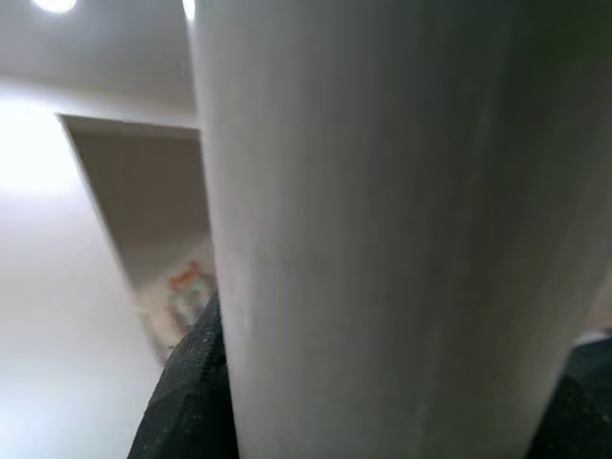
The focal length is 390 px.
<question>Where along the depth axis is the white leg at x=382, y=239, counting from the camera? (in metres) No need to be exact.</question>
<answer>0.05 m</answer>
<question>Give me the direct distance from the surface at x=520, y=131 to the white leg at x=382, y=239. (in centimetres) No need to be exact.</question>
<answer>2 cm</answer>
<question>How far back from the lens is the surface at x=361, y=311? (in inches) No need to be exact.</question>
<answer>2 in</answer>
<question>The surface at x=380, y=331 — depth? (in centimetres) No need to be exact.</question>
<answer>5 cm</answer>
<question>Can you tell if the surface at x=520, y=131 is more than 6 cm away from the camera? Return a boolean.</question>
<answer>False</answer>
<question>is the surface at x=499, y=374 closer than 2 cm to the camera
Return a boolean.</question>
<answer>False</answer>
